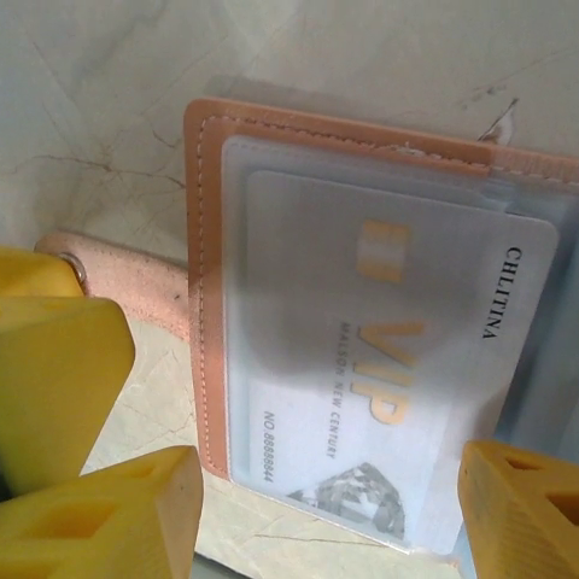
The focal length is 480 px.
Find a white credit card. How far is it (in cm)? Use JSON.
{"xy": [390, 302], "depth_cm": 8.9}
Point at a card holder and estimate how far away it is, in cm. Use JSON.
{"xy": [387, 276], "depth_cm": 8.7}
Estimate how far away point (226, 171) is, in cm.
9.2
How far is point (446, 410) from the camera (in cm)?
9.4
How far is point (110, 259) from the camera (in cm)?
12.9
